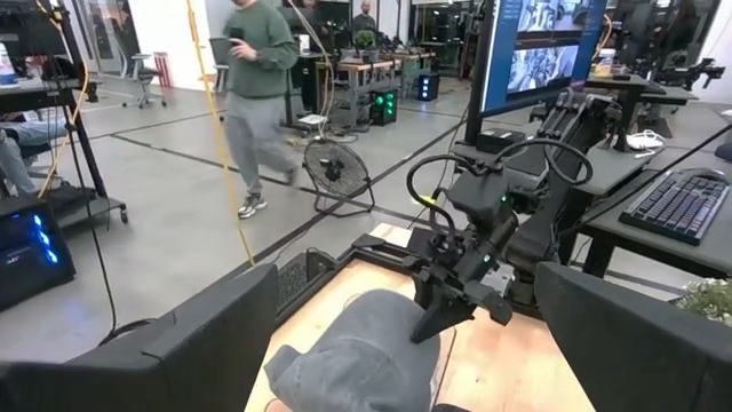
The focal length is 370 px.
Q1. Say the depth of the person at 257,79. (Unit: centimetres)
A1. 237.8 centimetres

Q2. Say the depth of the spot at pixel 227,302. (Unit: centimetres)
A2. 8.0 centimetres

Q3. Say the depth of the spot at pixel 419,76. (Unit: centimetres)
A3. 583.5 centimetres

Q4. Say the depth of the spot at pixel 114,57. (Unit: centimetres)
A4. 569.6 centimetres

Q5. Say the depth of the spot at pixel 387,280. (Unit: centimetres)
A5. 78.7 centimetres

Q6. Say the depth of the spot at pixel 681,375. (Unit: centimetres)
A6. 6.2 centimetres

